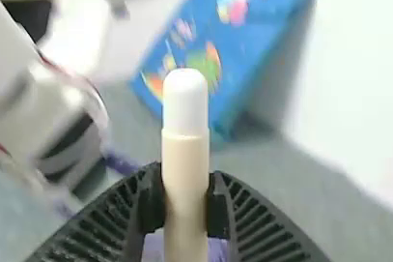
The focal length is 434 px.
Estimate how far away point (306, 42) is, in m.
0.593
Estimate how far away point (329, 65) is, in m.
0.571
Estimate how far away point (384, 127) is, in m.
0.527
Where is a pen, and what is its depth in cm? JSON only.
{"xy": [185, 144], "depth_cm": 12.3}
